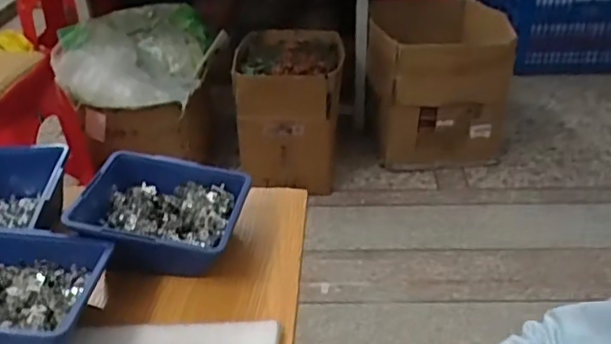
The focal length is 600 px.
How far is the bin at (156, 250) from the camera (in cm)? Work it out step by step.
Opposite edges: (62, 214), (239, 214)
Real span ≈ 16.3 cm
Span in the image = 239 − 62 = 177 px
Distance = focal length × real span ÷ span in the image = 600 × 16.3 ÷ 177 = 55.3 cm
